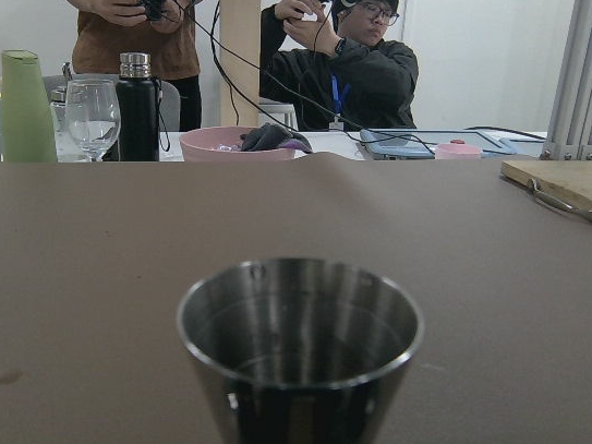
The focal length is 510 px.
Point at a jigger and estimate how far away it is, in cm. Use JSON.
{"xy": [302, 345], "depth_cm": 14.9}
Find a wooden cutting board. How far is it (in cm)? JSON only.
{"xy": [568, 181], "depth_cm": 55.9}
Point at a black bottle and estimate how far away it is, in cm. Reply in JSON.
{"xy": [136, 88], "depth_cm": 83.7}
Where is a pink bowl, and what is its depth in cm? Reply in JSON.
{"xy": [200, 150], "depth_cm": 77.1}
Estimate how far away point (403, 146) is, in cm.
112.2
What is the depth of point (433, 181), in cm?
61.0
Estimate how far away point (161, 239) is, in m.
0.430
